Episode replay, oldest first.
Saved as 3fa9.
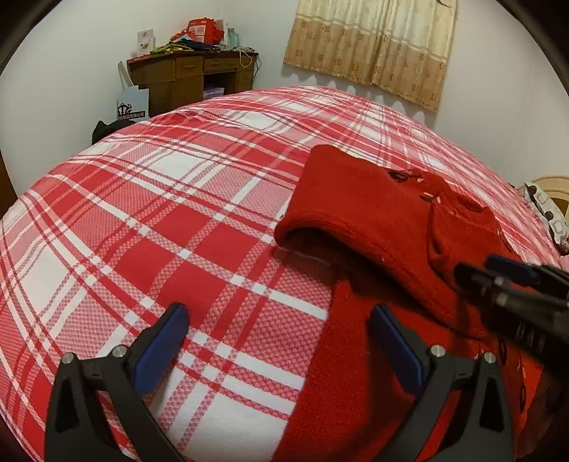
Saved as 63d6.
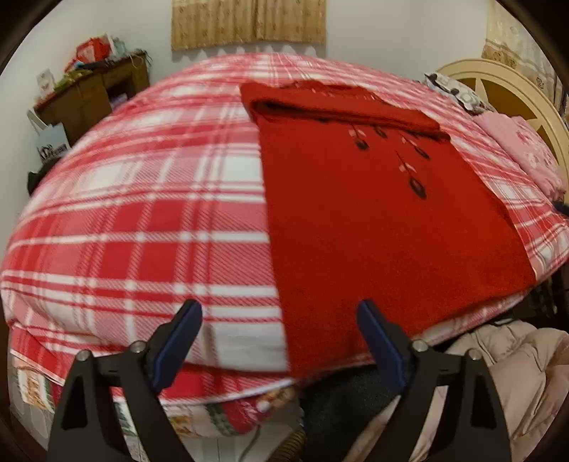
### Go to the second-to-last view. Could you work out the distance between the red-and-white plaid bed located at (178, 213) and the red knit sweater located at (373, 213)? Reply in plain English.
Approximately 0.136 m.

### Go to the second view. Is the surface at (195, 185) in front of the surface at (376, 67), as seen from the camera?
yes

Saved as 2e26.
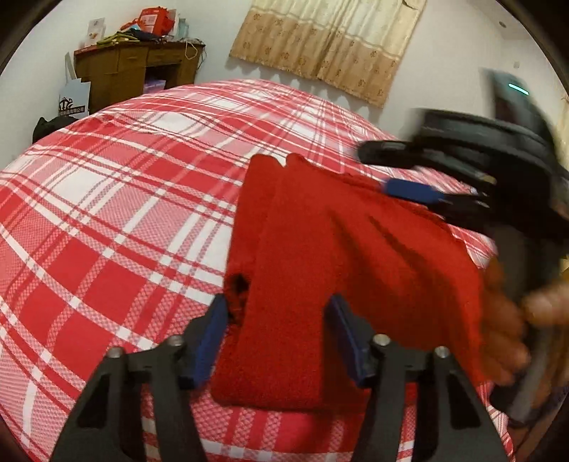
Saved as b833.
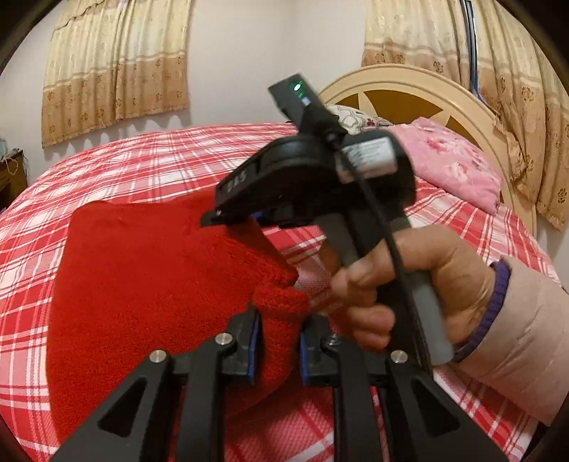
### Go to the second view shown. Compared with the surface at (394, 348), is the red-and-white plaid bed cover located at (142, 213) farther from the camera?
yes

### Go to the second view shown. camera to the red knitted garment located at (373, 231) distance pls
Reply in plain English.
0.162 m.

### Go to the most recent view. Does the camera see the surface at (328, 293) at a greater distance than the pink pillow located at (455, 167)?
no

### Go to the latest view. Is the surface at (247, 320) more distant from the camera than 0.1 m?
no

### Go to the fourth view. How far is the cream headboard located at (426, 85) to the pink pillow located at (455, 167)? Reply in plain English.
Somewhere around 0.669 m.

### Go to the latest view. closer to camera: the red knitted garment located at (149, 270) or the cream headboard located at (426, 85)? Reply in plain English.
the red knitted garment

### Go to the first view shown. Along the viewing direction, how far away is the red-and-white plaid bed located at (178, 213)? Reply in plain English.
I'd say 0.144 m.

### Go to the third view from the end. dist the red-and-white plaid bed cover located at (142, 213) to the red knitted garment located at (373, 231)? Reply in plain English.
~0.189 m

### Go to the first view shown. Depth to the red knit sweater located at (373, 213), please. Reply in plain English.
That's 0.133 m.

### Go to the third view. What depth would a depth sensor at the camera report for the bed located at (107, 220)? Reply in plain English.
Depth: 0.119 m.

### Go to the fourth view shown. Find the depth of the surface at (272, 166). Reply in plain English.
The depth is 0.094 m.

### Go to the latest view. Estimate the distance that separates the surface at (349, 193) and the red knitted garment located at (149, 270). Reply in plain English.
roughly 0.129 m

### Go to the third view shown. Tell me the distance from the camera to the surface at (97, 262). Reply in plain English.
Depth: 0.099 m.

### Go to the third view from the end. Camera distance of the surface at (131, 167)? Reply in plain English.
The surface at (131, 167) sits about 0.185 m away.

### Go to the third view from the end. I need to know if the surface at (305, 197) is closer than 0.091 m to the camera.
no

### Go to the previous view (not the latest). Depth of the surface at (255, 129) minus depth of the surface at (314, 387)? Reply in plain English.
Around 0.211 m deeper.

